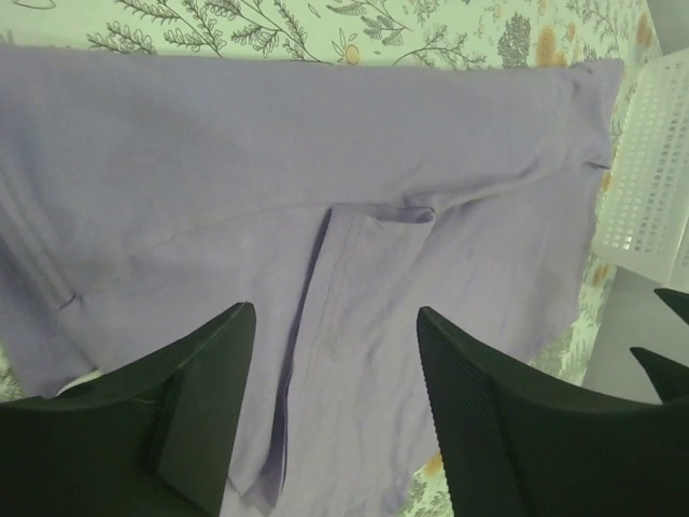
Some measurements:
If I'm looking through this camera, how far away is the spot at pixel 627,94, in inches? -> About 22.7 inches.
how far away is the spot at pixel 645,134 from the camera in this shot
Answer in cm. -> 56.7 centimetres, roughly.
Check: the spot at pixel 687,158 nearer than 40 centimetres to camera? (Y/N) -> N
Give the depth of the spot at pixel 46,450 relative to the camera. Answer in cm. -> 5.1 centimetres.
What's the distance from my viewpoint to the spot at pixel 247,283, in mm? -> Around 221 millimetres.
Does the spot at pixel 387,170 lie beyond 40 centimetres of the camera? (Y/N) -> N
